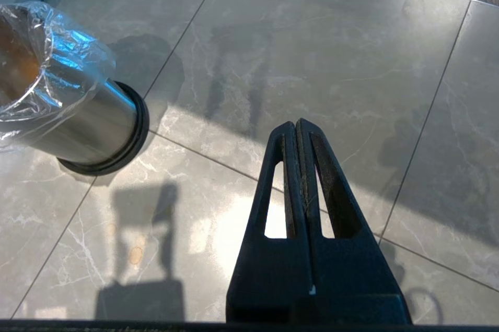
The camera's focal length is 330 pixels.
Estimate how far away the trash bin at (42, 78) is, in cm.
51.3
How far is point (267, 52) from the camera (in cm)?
77.3
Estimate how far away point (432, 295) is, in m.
0.60
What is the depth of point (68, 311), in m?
0.65
